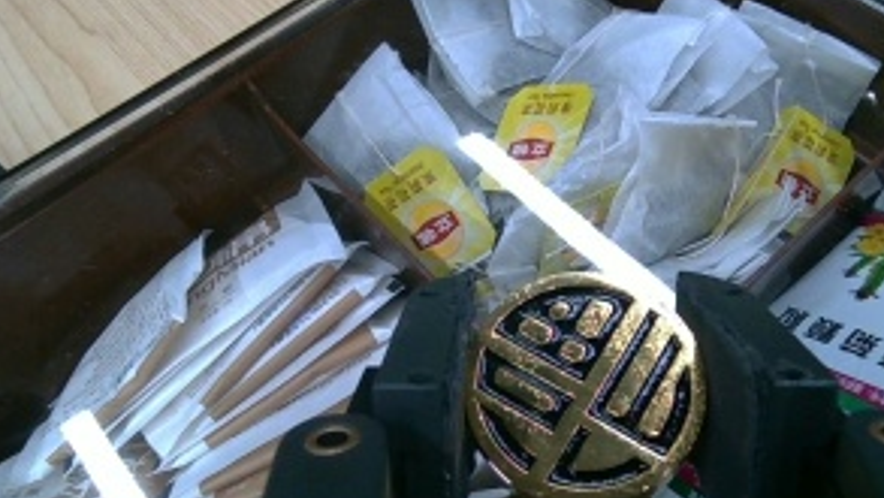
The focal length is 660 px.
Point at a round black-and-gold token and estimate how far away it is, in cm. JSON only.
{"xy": [586, 390], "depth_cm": 8.7}
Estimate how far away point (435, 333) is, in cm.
8.4
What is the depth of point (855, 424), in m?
0.069
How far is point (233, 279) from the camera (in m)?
0.164
